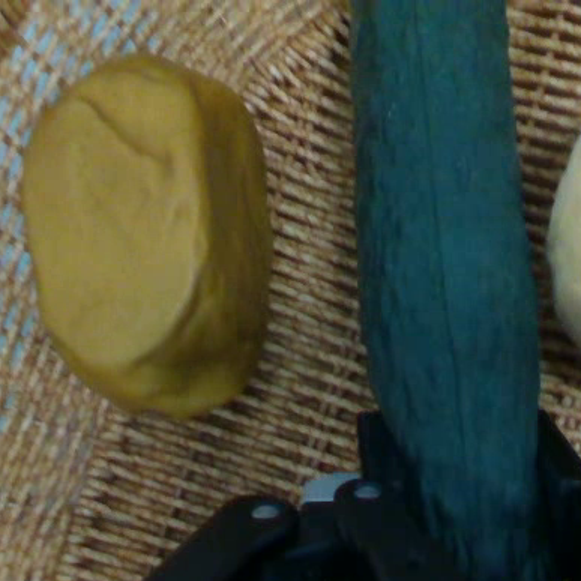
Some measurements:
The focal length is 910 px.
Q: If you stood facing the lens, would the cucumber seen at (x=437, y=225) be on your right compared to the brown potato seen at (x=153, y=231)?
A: No
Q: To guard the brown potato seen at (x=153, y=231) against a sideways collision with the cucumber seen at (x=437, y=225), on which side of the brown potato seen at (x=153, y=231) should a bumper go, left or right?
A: Right
